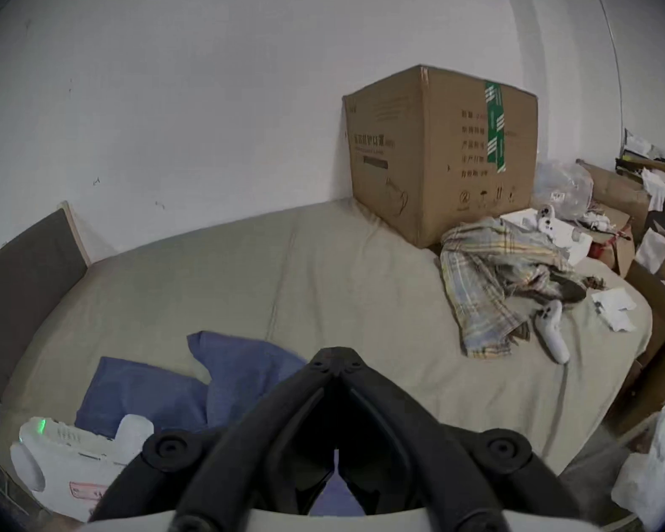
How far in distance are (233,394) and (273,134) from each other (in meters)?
0.97

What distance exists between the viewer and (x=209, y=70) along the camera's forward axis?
2.252ft

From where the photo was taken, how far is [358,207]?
99.3cm

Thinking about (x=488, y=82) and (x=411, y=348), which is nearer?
(x=411, y=348)

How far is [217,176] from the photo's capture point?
934 mm

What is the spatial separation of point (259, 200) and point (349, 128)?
526mm

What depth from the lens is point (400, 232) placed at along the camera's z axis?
29.58 inches

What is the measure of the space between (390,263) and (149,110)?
1149mm

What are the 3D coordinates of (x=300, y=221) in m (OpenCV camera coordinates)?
(-0.125, -0.174, 0.917)

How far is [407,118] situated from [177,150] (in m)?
0.93

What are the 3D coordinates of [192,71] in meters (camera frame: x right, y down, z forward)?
(-0.592, -0.798, 0.663)

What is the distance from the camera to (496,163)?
0.57 metres

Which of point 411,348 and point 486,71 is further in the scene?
point 486,71

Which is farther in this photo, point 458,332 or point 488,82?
point 488,82

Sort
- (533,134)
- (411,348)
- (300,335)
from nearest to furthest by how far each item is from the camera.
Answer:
1. (411,348)
2. (300,335)
3. (533,134)

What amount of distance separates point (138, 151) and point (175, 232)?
1.409ft

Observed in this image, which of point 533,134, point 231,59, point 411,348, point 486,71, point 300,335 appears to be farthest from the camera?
point 486,71

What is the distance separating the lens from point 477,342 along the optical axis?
13.41 inches

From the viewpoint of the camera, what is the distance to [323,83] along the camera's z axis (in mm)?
844

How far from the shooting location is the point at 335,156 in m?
1.03

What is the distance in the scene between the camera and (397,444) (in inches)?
2.06

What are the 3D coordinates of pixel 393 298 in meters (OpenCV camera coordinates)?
(0.126, 0.068, 0.485)

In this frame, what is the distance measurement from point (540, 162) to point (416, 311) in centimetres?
85.2
